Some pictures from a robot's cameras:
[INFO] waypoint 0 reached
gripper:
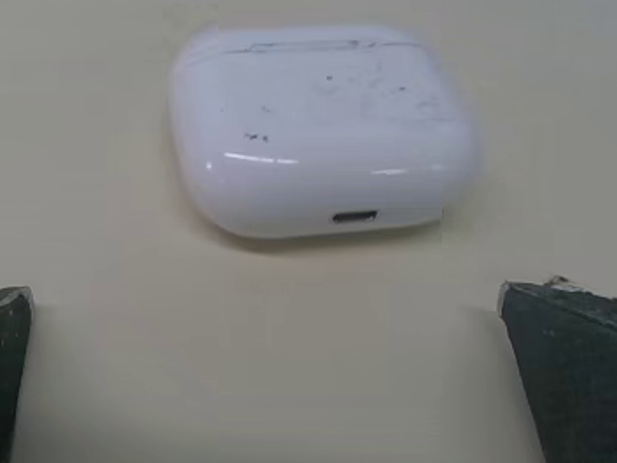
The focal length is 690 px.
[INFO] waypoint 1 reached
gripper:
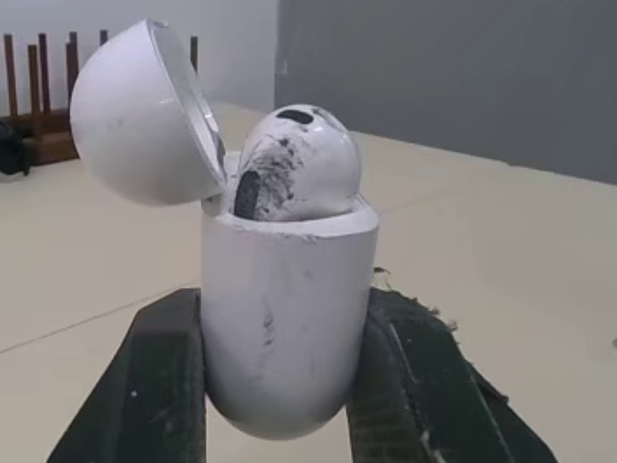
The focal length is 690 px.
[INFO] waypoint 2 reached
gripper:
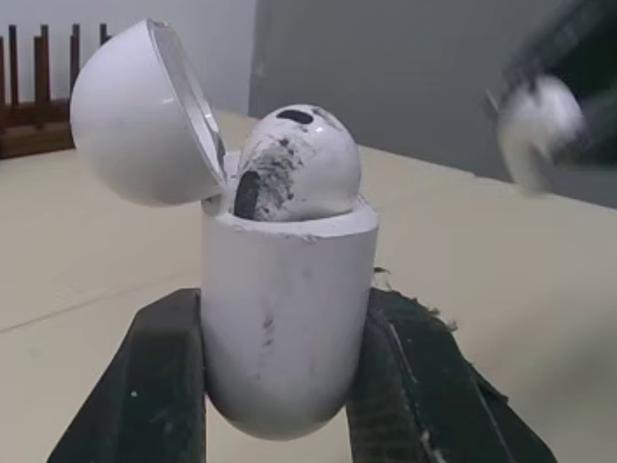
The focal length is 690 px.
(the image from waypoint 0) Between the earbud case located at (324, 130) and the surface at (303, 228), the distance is 1.6 cm.
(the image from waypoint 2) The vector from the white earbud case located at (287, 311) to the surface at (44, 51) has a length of 68.5 cm.
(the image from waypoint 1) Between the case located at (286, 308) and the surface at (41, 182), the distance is 50.3 cm.
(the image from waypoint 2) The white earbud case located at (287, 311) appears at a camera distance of 7.7 cm.
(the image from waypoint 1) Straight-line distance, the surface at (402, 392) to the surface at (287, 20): 90.4 cm.
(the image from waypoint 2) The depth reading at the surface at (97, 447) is 6.3 cm.
